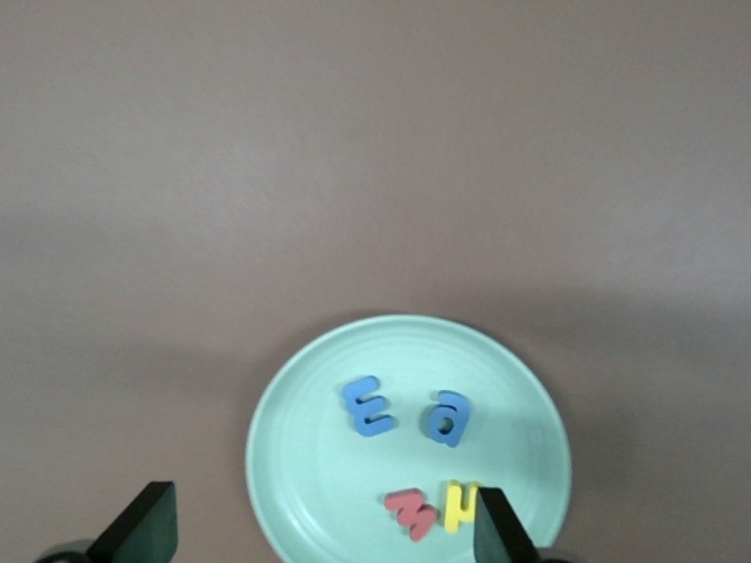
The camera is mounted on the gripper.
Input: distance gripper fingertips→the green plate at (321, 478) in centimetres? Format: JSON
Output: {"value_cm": 18.8}
